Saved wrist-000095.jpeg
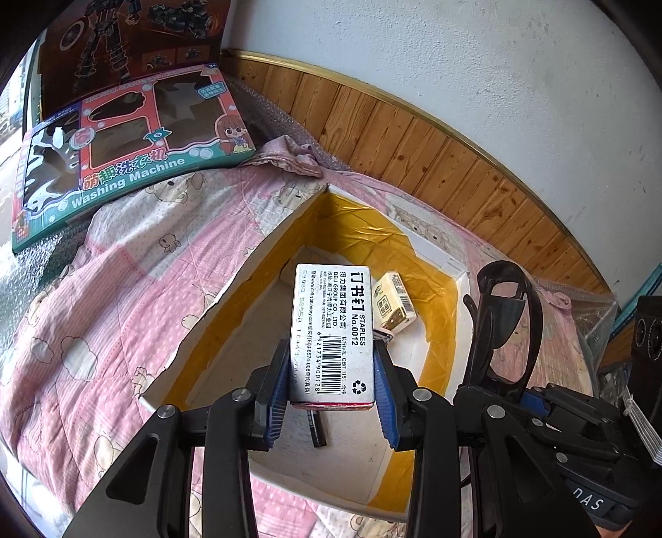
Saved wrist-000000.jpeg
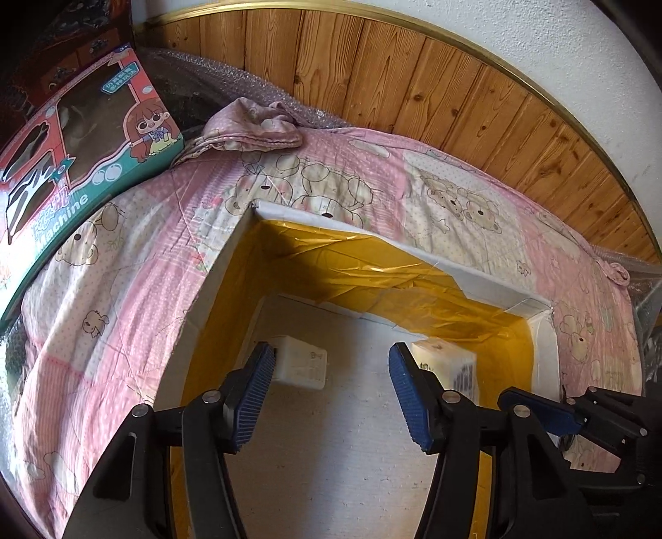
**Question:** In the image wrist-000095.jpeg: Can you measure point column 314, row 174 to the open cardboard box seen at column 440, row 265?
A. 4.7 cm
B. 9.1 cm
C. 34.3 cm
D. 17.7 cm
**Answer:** C

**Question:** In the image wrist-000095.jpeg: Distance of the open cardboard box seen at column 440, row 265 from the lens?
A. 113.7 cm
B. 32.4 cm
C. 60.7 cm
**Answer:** B

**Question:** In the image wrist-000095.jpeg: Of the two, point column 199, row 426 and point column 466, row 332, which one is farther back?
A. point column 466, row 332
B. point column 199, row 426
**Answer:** A

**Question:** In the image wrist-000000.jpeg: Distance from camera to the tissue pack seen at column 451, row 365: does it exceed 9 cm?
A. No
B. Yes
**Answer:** B

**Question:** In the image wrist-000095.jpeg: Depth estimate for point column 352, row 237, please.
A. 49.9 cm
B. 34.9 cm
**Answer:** B

